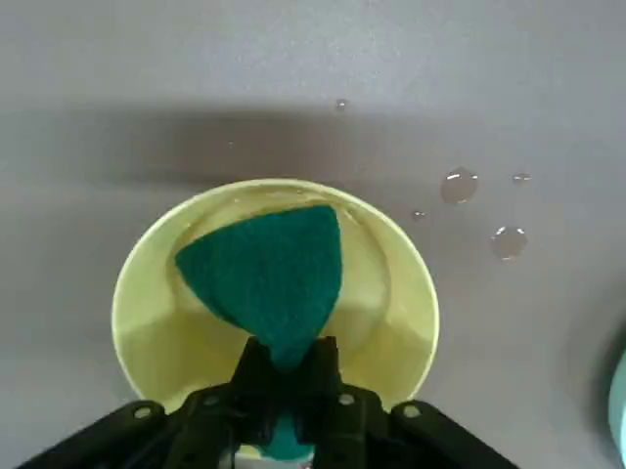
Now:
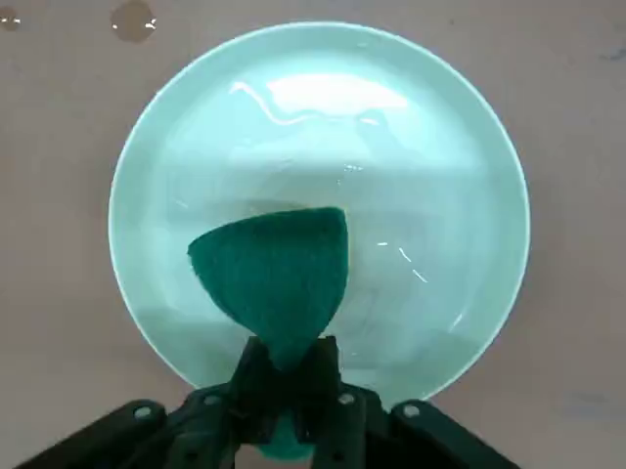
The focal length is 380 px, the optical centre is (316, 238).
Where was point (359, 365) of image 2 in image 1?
out of view
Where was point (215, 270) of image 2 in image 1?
moved
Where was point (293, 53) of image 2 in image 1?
out of view
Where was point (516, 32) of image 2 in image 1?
out of view
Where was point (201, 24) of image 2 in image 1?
out of view
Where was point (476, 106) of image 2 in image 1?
out of view
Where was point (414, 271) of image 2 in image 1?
out of view
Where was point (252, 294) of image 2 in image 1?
moved
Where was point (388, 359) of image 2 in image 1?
out of view
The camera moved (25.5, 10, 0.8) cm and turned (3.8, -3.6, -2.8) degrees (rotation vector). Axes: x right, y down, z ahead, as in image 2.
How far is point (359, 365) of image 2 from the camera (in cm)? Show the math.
Same point in image 1: out of view, so can't triangulate
Estimated depth ≈ 19.6 cm
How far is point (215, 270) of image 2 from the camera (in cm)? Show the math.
Same point in image 1: it moved, so can't triangulate
Estimated depth ≈ 13.0 cm
